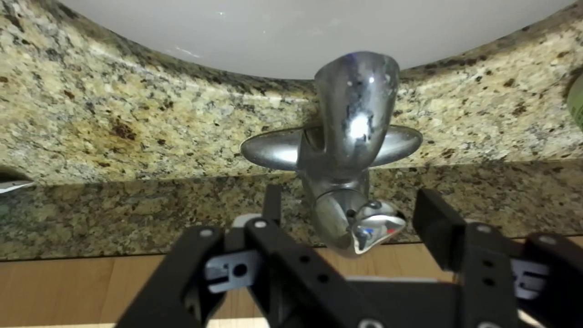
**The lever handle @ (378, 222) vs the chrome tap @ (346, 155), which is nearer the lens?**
The lever handle

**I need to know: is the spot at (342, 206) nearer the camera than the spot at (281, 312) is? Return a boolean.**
False

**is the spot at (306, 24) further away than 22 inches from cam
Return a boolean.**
False

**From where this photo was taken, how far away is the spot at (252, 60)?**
9.8 inches

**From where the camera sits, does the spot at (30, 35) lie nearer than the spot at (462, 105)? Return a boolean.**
True

